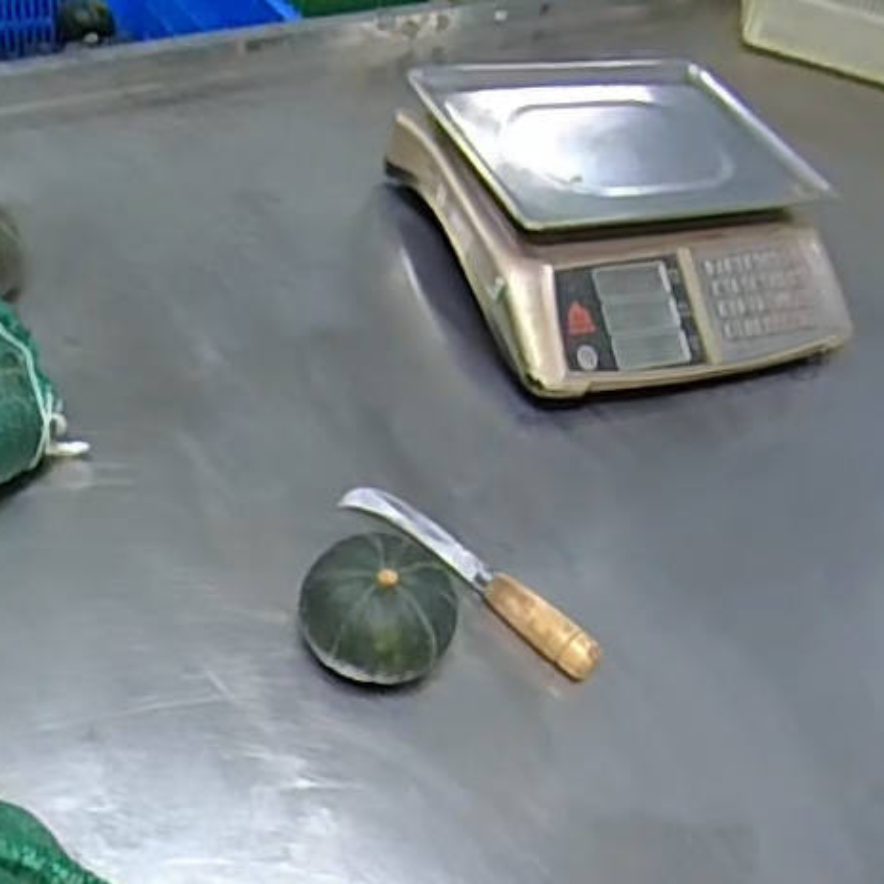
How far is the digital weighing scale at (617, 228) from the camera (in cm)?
94.8
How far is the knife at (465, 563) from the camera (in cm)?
71.1
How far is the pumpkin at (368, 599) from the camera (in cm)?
65.0
